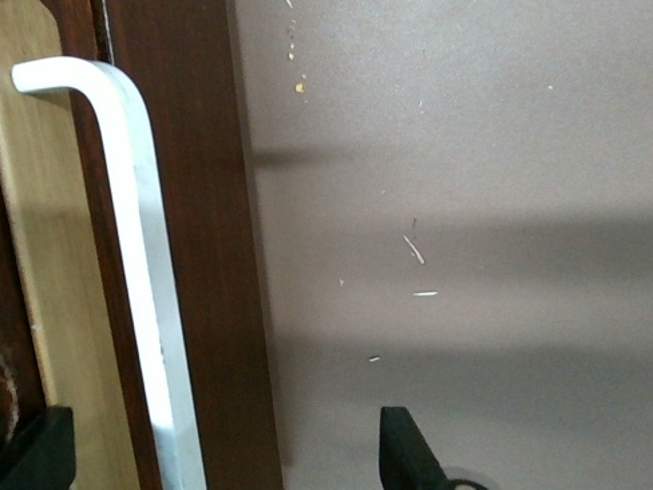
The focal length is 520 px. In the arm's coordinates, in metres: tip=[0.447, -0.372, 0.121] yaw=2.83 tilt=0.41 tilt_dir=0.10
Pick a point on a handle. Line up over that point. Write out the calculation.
Handle: at (145, 285)
Going straight down, the gripper lands at: (228, 418)
Offset right in the image ≈ -0.009 m
Offset up in the image ≈ 0.053 m
Image right, in the arm's axes = (cos(yaw), sin(yaw)) = (cos(2.83), sin(2.83)) = (-0.952, 0.307)
Image up, in the arm's axes = (-sin(yaw), cos(yaw)) = (-0.307, -0.952)
Move = offset right · image right + offset up · image up = -0.009 · (-0.952, 0.307) + 0.053 · (-0.307, -0.952) = (-0.008, -0.053) m
Goal = tip + move = (0.447, -0.372) + (-0.008, -0.053) = (0.439, -0.425) m
Distance to move = √((-0.008)² + (-0.053)²) = 0.054 m
Lined up to begin with (within 0.02 m)? 0.054 ≥ 0.02, so no
